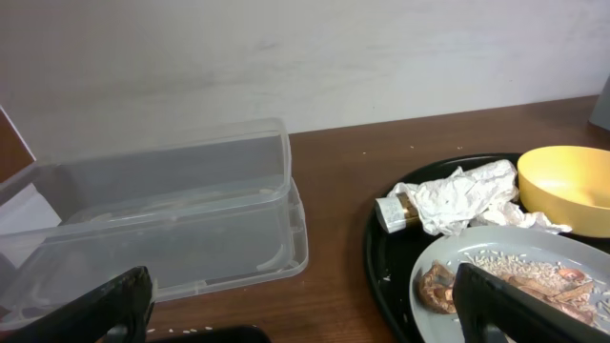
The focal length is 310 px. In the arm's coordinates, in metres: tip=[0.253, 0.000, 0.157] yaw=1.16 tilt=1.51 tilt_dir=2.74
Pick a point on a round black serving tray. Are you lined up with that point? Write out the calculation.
Round black serving tray: pixel (393, 251)
Going straight down, the gripper lands: below the picture
Gap right in the picture ≈ 0.074 m
Gap up in the picture ≈ 0.174 m
Picture right, in the arm's axes = (cos(yaw), sin(yaw)) = (cos(1.16), sin(1.16)) = (0.399, 0.917)
Picture up, in the arm's axes = (-sin(yaw), cos(yaw)) = (-0.917, 0.399)
Move = gap right * picture right + gap up * picture up = 0.074 * (0.399, 0.917) + 0.174 * (-0.917, 0.399) = (-0.130, 0.137) m
New position = tip + move = (0.253, 0.000) + (-0.130, 0.137) = (0.123, 0.137) m
Length of the move = sqrt((-0.130)^2 + 0.137^2) = 0.189 m
Lined up (within 0.02 m)? 0.189 >= 0.02, so no
